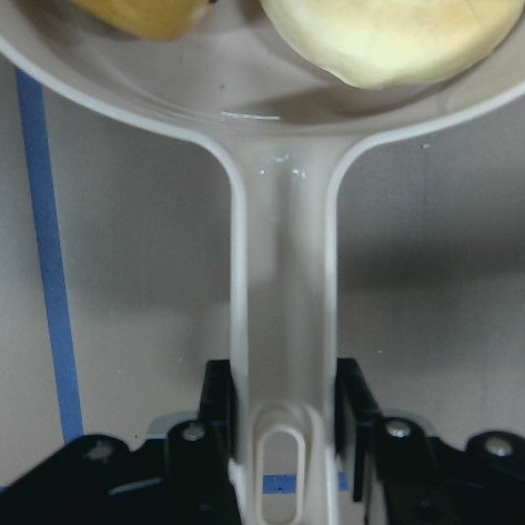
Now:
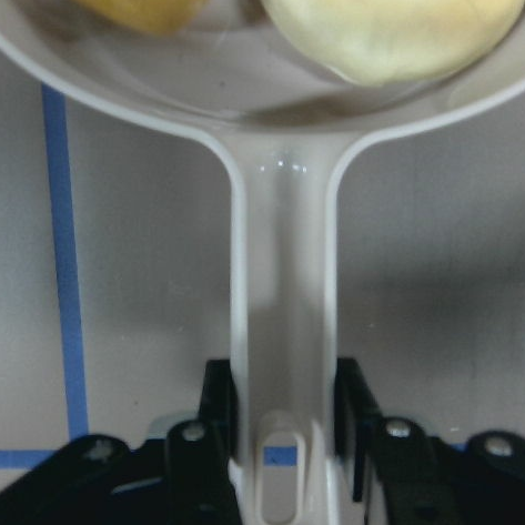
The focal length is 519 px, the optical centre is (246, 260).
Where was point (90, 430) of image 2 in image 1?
[86, 432]
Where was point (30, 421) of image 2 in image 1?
[22, 424]
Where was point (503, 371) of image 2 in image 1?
[512, 372]
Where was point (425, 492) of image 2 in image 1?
on the gripper
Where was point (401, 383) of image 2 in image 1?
[405, 385]
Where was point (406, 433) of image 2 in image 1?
on the gripper
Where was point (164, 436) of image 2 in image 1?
on the gripper
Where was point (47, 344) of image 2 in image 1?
[35, 347]
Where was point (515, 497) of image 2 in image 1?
on the gripper
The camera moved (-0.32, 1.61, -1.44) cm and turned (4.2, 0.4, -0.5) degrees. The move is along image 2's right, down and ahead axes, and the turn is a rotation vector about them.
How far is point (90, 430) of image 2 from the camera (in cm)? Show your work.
Match in image 1: (86, 432)
Lens distortion: small
With the camera's turn undone = (86, 432) rotated by (-4.2, -0.4, 0.5) degrees = (76, 474)
Shift in y = 474 - 430 = 44 px
Pixels from centre = 474 - 260 = 214 px
Depth = (focal length * move down - pixels from centre * move ahead) / shift = (519 * 1.61 - 214 * (-1.44)) / 44 = (835.59 - (-308.16)) / 44 = 1143.75 / 44 = 26.0 cm
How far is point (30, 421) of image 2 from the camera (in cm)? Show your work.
Match in image 1: (22, 424)
Lens distortion: small
With the camera's turn undone = (22, 424) rotated by (-4.2, -0.4, 0.5) degrees = (10, 465)
Shift in y = 465 - 421 = 44 px
Pixels from centre = 465 - 260 = 205 px
Depth = (focal length * move down - pixels from centre * move ahead) / shift = (519 * 1.61 - 205 * (-1.44)) / 44 = (835.59 - (-295.2)) / 44 = 1130.79 / 44 = 25.7 cm
